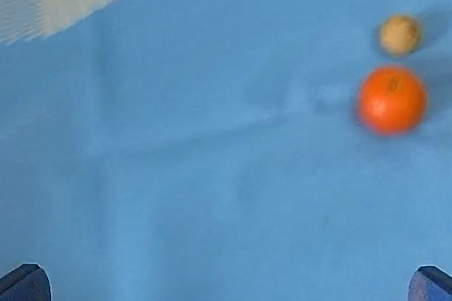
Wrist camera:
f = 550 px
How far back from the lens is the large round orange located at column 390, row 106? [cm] 28.4
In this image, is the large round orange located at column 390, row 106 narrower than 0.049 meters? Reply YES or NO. YES.
